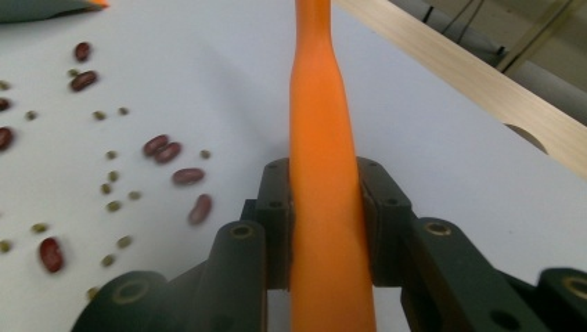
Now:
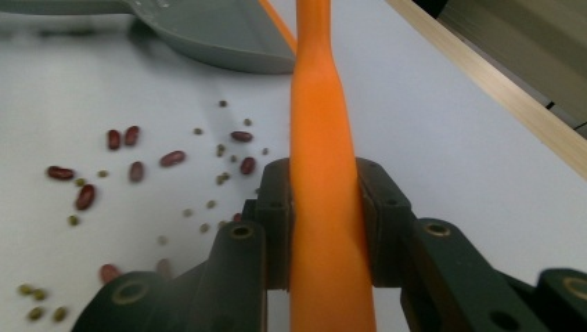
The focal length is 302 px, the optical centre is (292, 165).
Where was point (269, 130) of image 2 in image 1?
[37, 89]
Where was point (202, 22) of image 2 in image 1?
out of view
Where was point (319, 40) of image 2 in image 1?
moved
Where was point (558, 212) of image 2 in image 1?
[388, 96]
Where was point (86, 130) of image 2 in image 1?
out of view
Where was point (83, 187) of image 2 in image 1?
out of view
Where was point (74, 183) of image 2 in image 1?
out of view
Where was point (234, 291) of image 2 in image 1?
on the gripper
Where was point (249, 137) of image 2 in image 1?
[2, 103]
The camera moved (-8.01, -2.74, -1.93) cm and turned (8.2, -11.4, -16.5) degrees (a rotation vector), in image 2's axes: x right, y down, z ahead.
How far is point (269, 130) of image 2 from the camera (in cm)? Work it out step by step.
Same point in image 1: (37, 89)
Lens distortion: small
Without the rotation = (37, 89) rotated by (-8.2, 11.4, 16.5) degrees = (152, 89)
Disparity in x = 152 - 269 = -117 px
Pixels from centre = 152 - 292 = -140 px
Depth = (focal length * move right - pixels from centre * move ahead) / disparity = (302 * (-8.01) - (-140) * (-1.93)) / (-117) = (-2419.02 - 270.2) / (-117) = -2689.22 / (-117) = 23.0 cm
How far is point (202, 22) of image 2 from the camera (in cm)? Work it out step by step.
Same point in image 1: out of view, so can't triangulate
Estimated depth: about 30.5 cm
